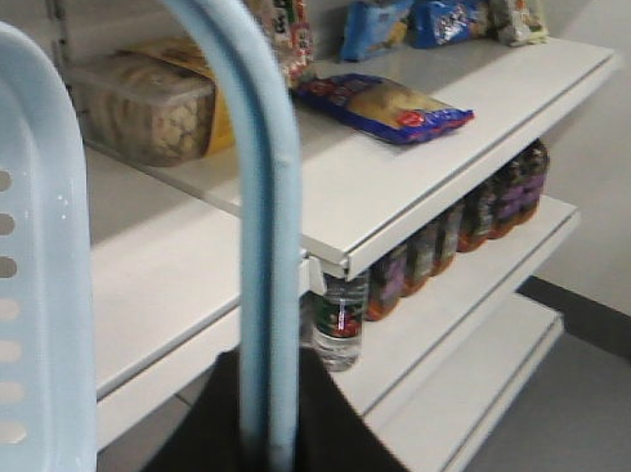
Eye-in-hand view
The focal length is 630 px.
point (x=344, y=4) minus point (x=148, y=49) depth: 36.2 centimeters
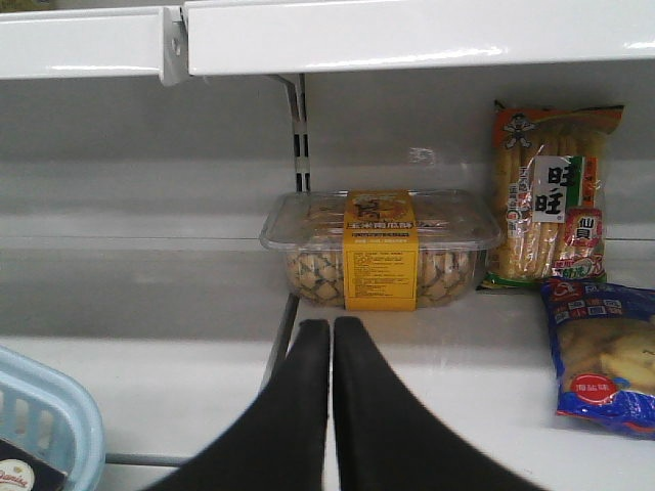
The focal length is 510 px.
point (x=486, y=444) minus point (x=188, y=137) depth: -27.3 centimeters
